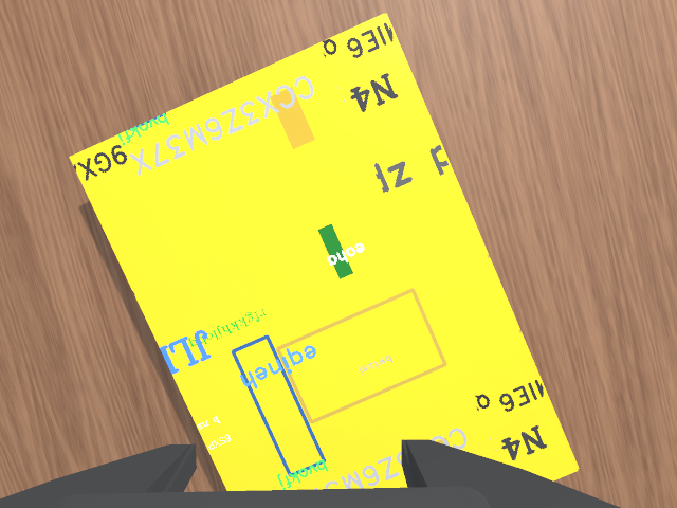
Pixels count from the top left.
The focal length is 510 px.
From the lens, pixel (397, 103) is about 19 centimeters away.
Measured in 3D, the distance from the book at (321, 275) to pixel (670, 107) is 16 centimeters.
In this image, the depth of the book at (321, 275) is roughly 20 centimeters.
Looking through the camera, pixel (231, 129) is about 19 centimeters away.
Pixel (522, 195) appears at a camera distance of 22 centimeters.
